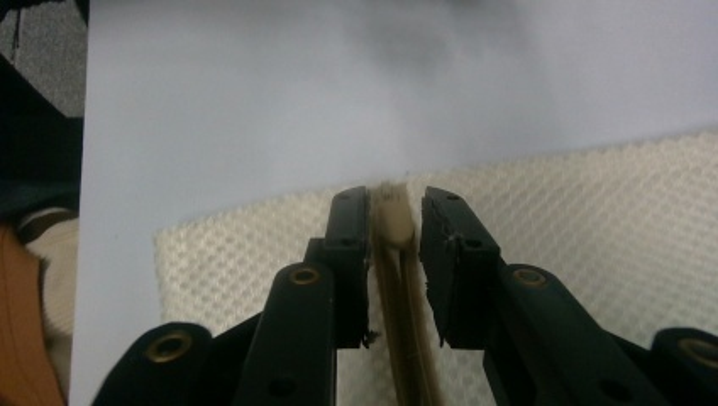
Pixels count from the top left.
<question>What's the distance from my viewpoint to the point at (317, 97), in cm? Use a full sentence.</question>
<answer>The estimated depth of the point at (317, 97) from the camera is 15.0 cm.</answer>
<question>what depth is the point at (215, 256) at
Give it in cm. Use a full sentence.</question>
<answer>Looking through the camera, the point at (215, 256) is about 13.1 cm away.</answer>
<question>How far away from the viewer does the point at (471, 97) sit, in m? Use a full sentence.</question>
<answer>The distance between the lens and the point at (471, 97) is 0.147 m.</answer>
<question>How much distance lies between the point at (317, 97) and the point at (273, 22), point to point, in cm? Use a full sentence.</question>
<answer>A straight line from the point at (317, 97) to the point at (273, 22) would be 4.3 cm long.</answer>
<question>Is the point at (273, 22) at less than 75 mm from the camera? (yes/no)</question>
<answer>No</answer>
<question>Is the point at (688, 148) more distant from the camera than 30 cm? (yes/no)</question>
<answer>No</answer>
